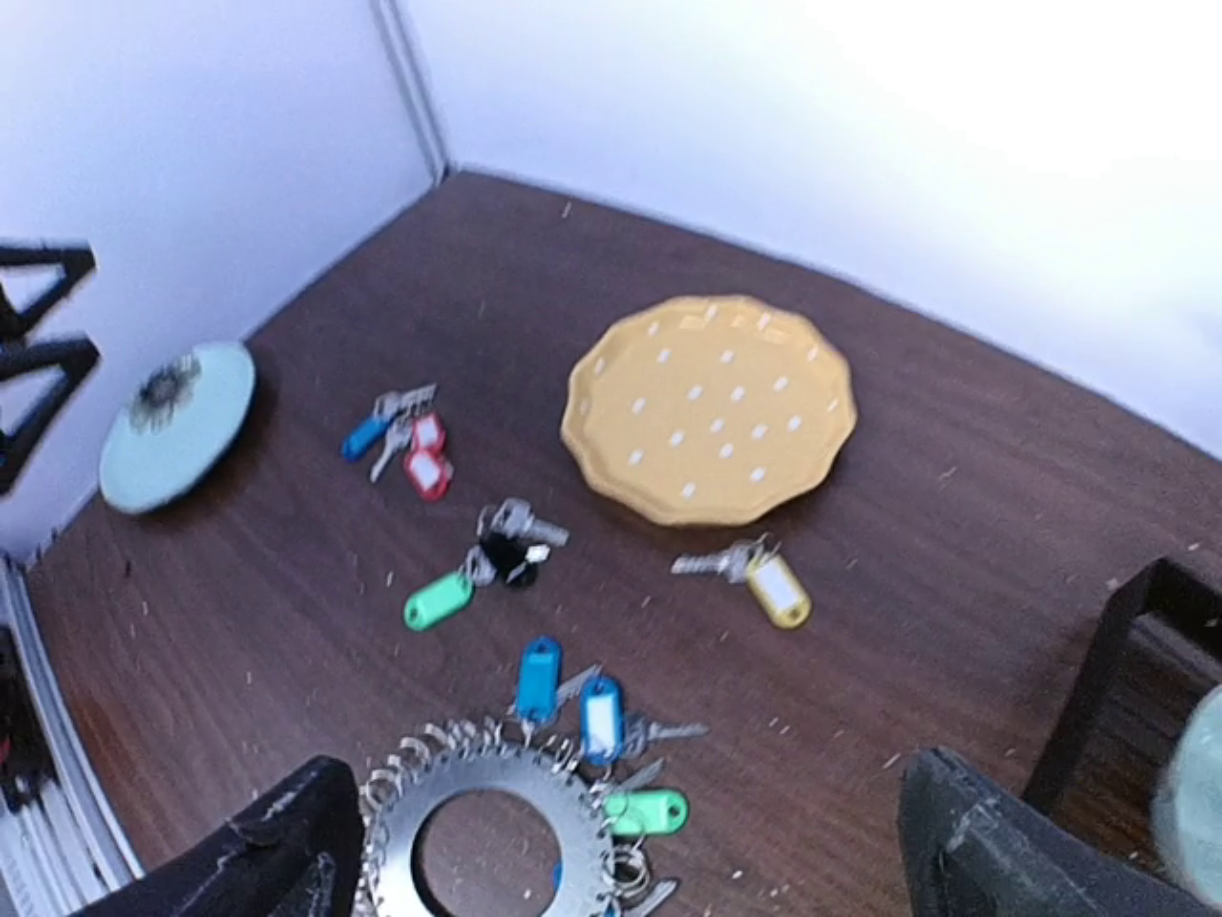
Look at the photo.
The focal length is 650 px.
What would you say the width of the orange dotted round plate located at [711, 409] is? Looks like 19.5 cm.
Between the light blue flowered plate located at [188, 409] and the red-tagged key located at [430, 472], which is at greater depth? That would be the light blue flowered plate.
Distance from camera: which is greater, the blue-tagged key located at [600, 696] or the orange dotted round plate located at [711, 409]? Farther: the orange dotted round plate
